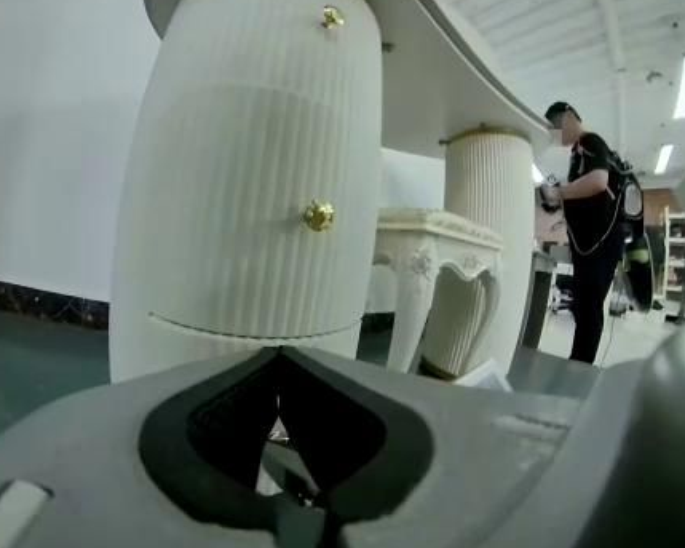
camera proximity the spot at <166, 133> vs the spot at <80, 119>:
The spot at <166, 133>.
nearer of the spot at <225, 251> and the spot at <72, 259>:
The spot at <225, 251>.
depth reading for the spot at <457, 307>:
688 millimetres.
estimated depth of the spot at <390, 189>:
992 millimetres.
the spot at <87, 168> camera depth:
365 millimetres.
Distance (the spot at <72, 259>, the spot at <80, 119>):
402 millimetres.
